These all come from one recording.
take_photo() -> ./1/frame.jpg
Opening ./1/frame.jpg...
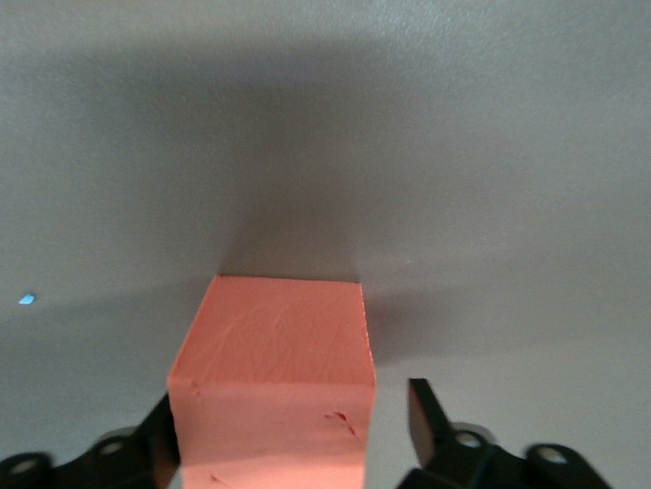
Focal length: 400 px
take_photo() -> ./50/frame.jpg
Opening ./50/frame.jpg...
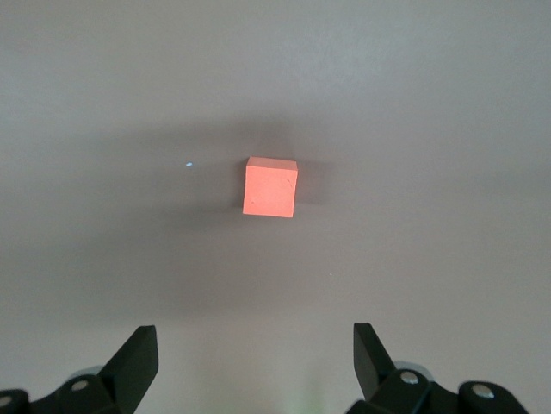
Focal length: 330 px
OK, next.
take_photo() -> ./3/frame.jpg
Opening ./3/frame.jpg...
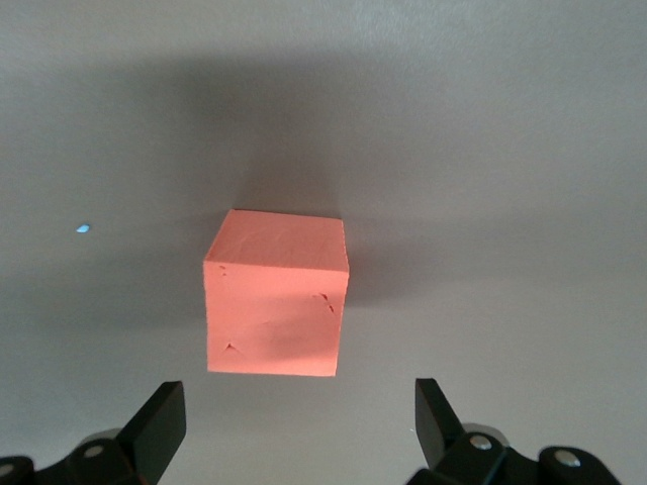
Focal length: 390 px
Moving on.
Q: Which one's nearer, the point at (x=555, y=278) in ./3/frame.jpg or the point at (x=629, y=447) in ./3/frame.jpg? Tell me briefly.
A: The point at (x=555, y=278) in ./3/frame.jpg, it seems.
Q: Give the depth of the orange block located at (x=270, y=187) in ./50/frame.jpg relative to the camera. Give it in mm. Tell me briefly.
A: Maybe 402 mm.
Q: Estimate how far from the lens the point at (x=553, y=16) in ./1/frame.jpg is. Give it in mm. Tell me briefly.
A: Approximately 132 mm.
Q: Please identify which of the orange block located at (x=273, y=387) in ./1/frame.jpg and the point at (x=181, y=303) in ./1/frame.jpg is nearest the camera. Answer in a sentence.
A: The nearer one is the orange block located at (x=273, y=387) in ./1/frame.jpg.
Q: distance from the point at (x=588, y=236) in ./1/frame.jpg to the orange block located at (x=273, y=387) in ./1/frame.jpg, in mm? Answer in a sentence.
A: That's roughly 145 mm.
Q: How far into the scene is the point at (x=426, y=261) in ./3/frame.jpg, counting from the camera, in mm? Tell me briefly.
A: Looks like 245 mm.
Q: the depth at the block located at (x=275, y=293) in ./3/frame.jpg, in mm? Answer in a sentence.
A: It's about 181 mm away.
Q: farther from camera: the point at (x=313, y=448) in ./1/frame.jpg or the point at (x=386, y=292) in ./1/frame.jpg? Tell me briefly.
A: Probably the point at (x=386, y=292) in ./1/frame.jpg.
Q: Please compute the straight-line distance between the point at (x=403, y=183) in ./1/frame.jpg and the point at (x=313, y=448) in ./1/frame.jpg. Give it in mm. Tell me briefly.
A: Best guess: 101 mm.
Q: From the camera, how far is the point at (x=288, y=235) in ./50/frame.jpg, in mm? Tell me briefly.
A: 492 mm or so.
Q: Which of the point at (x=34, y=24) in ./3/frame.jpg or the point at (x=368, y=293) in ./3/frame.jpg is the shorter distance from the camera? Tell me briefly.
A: the point at (x=34, y=24) in ./3/frame.jpg
